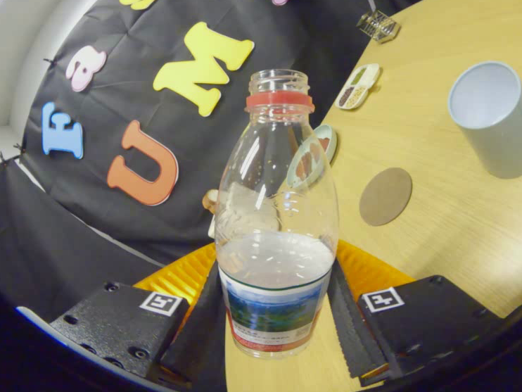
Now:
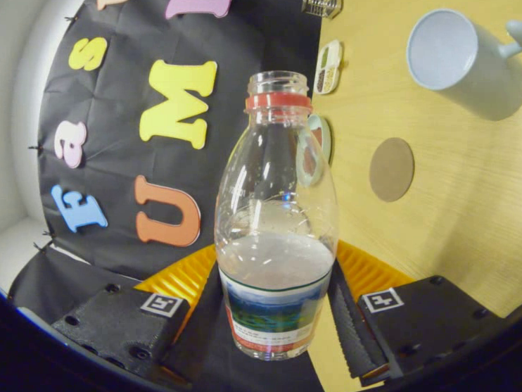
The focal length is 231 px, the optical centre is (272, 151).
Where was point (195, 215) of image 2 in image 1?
[172, 177]
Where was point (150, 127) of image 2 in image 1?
[166, 79]
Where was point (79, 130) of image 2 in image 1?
[98, 58]
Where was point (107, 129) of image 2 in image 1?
[125, 66]
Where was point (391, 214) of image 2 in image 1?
[371, 237]
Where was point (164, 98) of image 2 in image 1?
[191, 57]
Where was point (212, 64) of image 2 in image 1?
[249, 43]
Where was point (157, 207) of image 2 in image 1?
[138, 157]
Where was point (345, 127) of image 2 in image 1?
[353, 145]
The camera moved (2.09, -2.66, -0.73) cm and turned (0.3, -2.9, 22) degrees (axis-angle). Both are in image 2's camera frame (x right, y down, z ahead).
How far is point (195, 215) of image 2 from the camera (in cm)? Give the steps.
Same point in image 1: (172, 177)
Lens distortion: too large to triangulate
Depth by eye: about 82.7 cm
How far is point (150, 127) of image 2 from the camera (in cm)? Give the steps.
Same point in image 1: (166, 79)
Lens distortion: too large to triangulate
Depth by eye: about 80.2 cm
